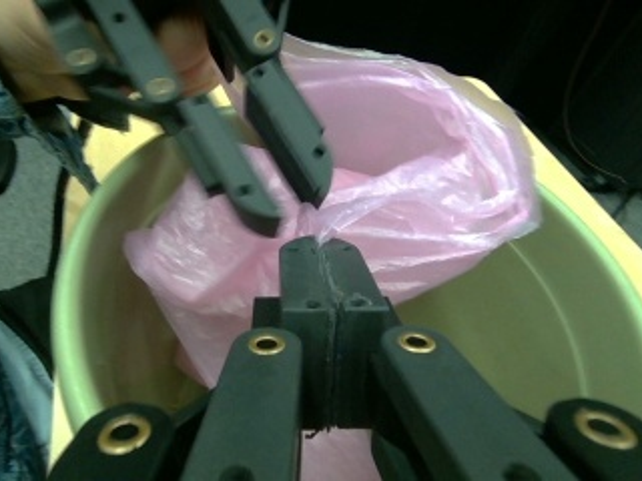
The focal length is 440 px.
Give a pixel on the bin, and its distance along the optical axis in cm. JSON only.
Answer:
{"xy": [558, 321], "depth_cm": 20.5}

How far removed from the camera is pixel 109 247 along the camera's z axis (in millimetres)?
165

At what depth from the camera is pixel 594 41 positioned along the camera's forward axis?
4.704ft

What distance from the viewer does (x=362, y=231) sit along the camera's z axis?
135mm

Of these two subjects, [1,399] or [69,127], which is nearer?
[69,127]

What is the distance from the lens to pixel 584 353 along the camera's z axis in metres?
0.19

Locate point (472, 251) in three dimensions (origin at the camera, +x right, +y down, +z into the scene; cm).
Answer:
(4.5, 0.3, 13.6)

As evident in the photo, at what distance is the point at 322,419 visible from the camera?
7.9 cm

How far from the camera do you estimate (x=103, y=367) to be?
13.9 centimetres

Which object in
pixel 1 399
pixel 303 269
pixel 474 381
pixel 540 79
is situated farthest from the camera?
pixel 540 79

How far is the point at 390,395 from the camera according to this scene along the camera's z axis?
68 millimetres

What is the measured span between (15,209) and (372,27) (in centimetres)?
119.5

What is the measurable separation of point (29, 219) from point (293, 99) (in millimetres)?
1277

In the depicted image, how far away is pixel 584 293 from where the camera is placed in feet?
0.64

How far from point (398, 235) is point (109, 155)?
1.344ft

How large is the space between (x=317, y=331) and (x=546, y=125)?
6.032ft

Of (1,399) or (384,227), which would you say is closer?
(384,227)

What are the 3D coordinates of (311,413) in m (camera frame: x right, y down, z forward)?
(-0.002, 0.031, 0.077)
